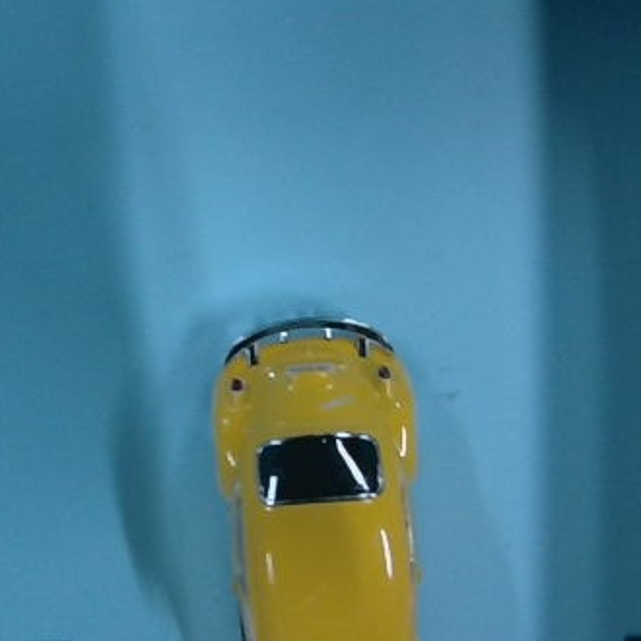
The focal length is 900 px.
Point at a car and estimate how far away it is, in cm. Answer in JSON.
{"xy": [315, 412], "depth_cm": 19.2}
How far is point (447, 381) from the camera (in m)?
0.22
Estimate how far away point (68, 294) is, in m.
0.21
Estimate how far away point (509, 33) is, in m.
0.20
